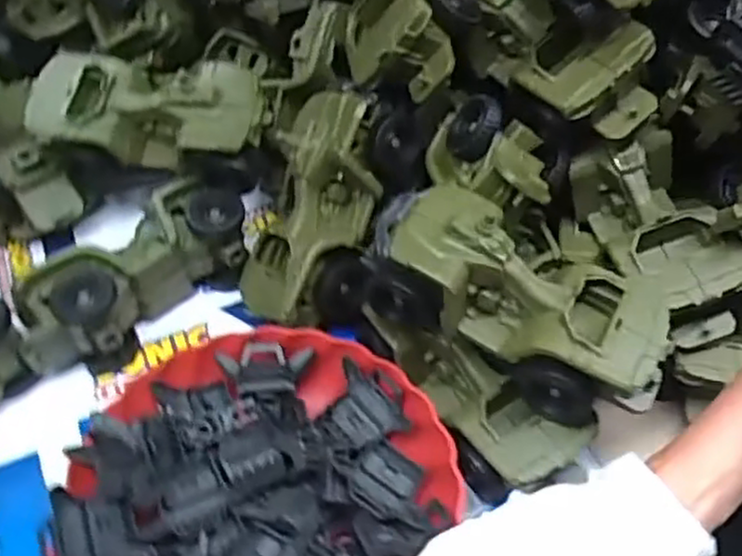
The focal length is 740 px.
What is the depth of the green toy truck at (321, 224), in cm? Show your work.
Edges: (380, 95), (303, 326)
Actual span ~ 18.1 cm
Span in pixels = sqrt((380 - 303)**2 + (326 - 95)**2) = 243 px
Distance from the camera = focal length * actual span / span in pixels = 740 * 18.1 / 243 = 55.1 cm
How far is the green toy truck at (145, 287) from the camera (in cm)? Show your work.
Edges: (18, 347), (243, 204)
Actual span ~ 20.4 cm
Span in pixels = sqrt((243 - 18)**2 + (347 - 204)**2) = 267 px
Distance from the camera = focal length * actual span / span in pixels = 740 * 20.4 / 267 = 56.5 cm
